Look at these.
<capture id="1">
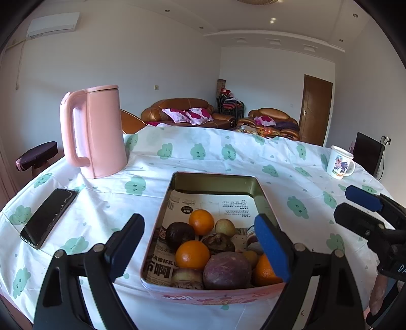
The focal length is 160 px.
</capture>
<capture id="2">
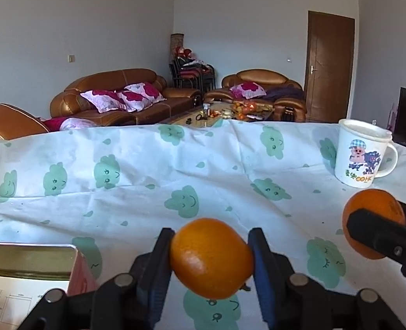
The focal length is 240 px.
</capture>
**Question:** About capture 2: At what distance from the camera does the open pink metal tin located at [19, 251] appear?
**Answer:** 15.6 centimeters

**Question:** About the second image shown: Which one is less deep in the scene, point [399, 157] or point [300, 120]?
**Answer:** Point [399, 157]

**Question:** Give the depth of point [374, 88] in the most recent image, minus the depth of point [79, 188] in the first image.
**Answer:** 250.0 centimeters

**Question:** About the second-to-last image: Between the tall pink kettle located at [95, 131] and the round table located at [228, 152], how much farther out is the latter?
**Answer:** 17.6 centimeters

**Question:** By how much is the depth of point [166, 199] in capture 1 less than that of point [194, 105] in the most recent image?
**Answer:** 330.3 centimeters

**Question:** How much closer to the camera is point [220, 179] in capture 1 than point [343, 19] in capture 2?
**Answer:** 286.6 centimeters

